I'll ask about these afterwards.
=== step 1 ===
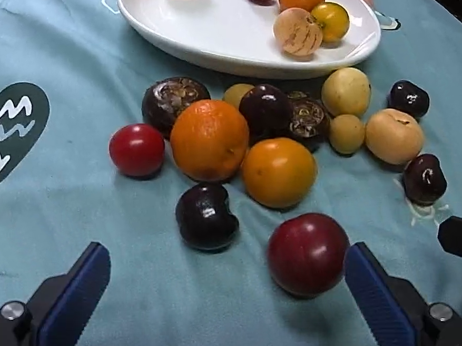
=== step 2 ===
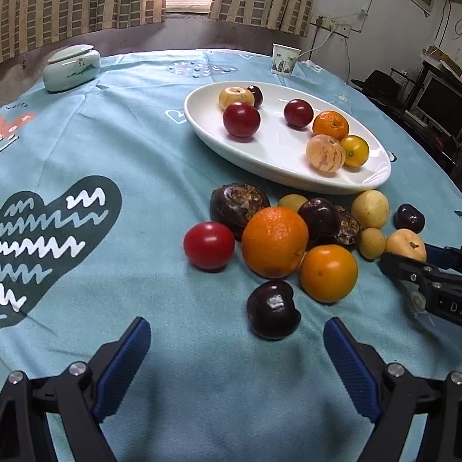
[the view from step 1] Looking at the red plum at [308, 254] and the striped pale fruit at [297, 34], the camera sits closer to the red plum.
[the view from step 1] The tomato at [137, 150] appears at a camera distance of 0.171 m.
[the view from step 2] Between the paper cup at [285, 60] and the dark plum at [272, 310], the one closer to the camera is the dark plum.
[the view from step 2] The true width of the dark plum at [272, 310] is 0.027 m.
